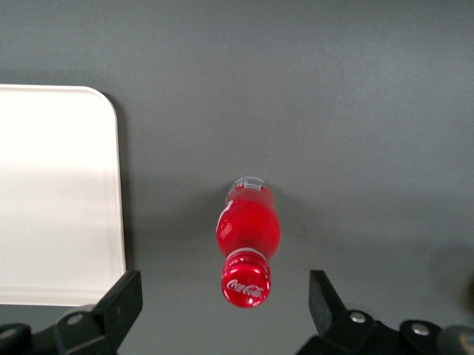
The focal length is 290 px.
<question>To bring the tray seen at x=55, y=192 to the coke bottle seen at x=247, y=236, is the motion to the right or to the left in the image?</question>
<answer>right</answer>
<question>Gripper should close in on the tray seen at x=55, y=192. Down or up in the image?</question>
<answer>up</answer>
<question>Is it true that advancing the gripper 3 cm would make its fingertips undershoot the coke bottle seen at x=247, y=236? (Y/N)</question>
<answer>Y</answer>
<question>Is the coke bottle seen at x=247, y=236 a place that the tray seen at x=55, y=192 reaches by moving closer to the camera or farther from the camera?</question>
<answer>closer</answer>
